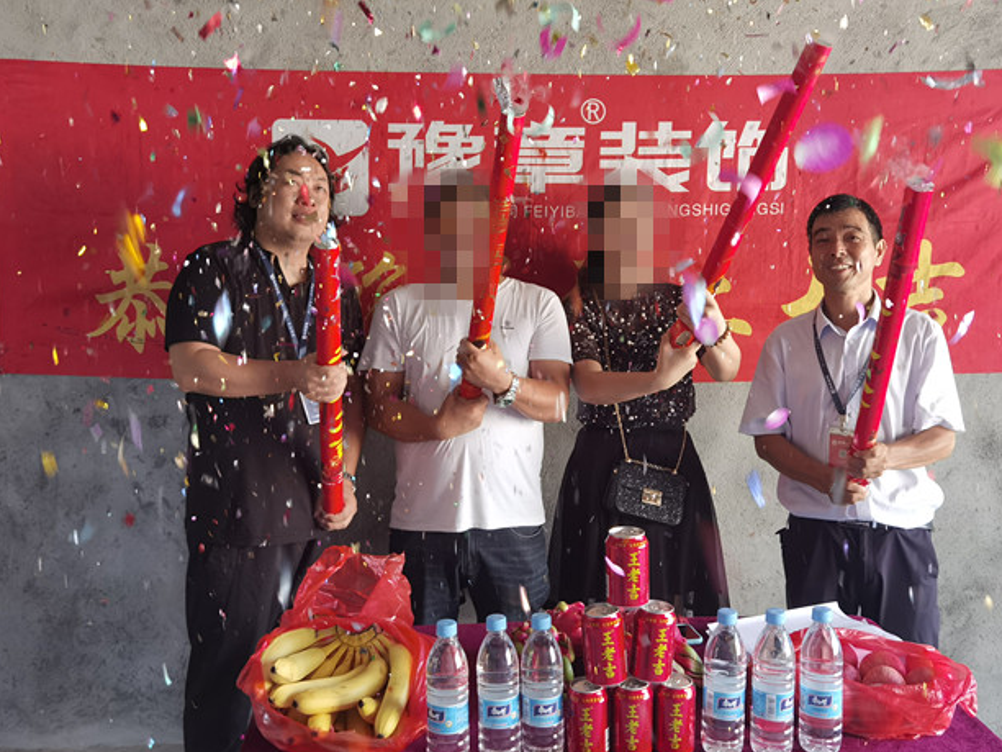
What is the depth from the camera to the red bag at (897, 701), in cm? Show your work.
Edges: (843, 684), (976, 684)
True size parallel to the image plane ≈ 22.6 cm
Size in pixels = 976 - 843 = 133 px
Focal length ≈ 1020 px
Distance from the camera = focal length · true size / size in pixels = 1020 · 22.6 / 133 = 173.3 cm
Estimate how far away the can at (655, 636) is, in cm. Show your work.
Edges: (657, 600), (652, 683)
True size parallel to the image plane ≈ 13.7 cm
Size in pixels = √((657 - 652)² + (683 - 600)²) = 83 px
Distance from the camera = focal length · true size / size in pixels = 1020 · 13.7 / 83 = 168.4 cm
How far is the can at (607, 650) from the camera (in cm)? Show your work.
Edges: (599, 602), (605, 687)
True size parallel to the image plane ≈ 13.0 cm
Size in pixels = √((605 - 599)² + (687 - 602)²) = 85 px
Distance from the camera = focal length · true size / size in pixels = 1020 · 13.0 / 85 = 156.0 cm
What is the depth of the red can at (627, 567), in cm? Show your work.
Edges: (627, 525), (627, 608)
True size parallel to the image plane ≈ 12.4 cm
Size in pixels = 608 - 525 = 83 px
Distance from the camera = focal length · true size / size in pixels = 1020 · 12.4 / 83 = 152.4 cm
